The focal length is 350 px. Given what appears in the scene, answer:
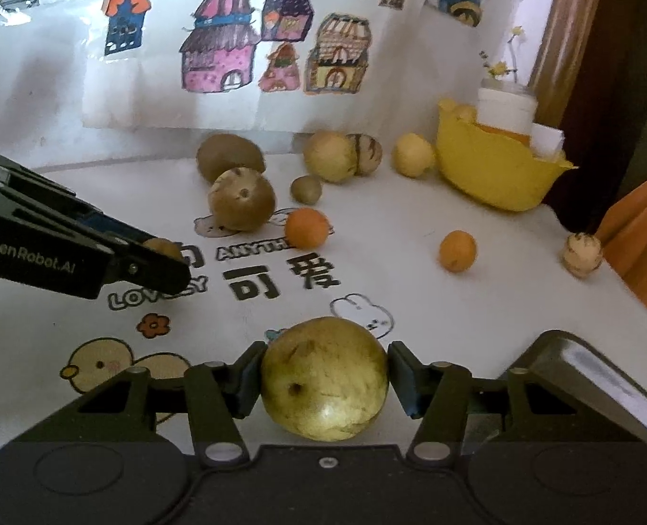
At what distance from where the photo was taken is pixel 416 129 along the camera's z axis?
48.4 cm

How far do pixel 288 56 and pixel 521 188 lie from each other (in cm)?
31.0

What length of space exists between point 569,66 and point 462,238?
39.0 cm

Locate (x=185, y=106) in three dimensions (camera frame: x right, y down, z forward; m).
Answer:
(-0.137, -0.154, 0.309)

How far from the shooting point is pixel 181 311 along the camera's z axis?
0.638ft

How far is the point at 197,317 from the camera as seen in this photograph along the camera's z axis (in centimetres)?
19.4

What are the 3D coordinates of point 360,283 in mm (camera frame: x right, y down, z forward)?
(26, 15, 251)

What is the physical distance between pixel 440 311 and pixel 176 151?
0.301 metres

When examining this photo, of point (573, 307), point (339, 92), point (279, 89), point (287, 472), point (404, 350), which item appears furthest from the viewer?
point (339, 92)

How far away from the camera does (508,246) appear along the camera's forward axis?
351mm

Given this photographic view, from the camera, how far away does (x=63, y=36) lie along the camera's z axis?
0.677 feet

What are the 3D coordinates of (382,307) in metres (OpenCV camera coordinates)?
(0.039, 0.030, 0.235)

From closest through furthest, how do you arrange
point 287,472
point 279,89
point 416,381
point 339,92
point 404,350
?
point 287,472 → point 416,381 → point 404,350 → point 279,89 → point 339,92

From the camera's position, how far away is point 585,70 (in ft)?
1.253

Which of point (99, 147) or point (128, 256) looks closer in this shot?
point (128, 256)

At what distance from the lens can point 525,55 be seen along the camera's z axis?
1.416 ft

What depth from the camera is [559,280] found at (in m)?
0.319

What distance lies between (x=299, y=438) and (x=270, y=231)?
170mm

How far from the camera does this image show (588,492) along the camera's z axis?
34mm

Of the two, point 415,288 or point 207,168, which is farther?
point 207,168

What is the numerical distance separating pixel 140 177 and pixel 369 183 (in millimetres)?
246

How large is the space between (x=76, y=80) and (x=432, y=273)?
0.371 m

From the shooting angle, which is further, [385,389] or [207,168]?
[207,168]
